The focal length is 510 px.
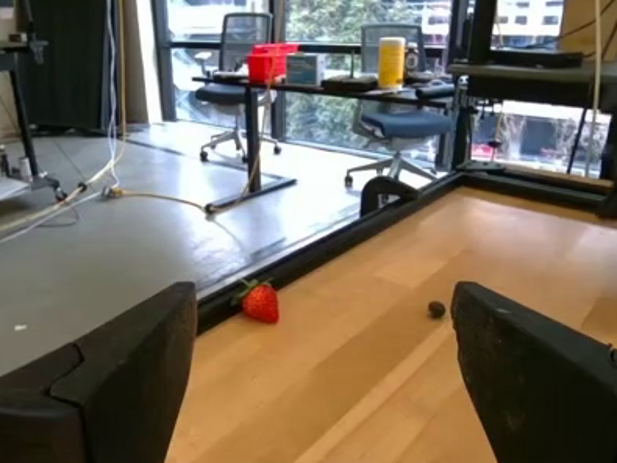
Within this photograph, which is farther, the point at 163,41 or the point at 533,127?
the point at 163,41

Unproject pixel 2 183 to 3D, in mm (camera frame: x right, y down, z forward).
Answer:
(-1713, -266, 2713)

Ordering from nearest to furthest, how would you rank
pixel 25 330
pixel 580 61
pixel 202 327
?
pixel 202 327 → pixel 580 61 → pixel 25 330

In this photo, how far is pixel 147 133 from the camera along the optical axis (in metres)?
4.463

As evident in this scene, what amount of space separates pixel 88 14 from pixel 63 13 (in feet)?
0.597

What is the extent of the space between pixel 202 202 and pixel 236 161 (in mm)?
850

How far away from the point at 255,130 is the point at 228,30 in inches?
40.30

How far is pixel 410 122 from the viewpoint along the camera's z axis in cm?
298.8

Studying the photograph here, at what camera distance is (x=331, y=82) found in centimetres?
223.2

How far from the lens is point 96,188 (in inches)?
122.83

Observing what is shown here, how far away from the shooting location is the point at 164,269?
7.093ft

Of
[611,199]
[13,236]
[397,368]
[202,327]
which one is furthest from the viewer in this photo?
[13,236]

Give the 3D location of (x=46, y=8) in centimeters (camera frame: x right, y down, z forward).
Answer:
(-182.2, -154.5, 335.4)

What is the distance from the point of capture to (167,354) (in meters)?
0.085

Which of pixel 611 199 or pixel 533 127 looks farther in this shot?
pixel 533 127

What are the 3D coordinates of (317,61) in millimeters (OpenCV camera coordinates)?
(40, -791, 2347)

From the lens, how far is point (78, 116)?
3.604m

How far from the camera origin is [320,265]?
53.6cm

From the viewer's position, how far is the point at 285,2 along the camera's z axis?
12.202 feet

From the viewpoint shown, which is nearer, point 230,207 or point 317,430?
point 317,430

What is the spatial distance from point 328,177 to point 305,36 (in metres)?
1.124

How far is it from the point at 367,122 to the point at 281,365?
9.448 feet

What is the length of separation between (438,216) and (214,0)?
12.920 ft
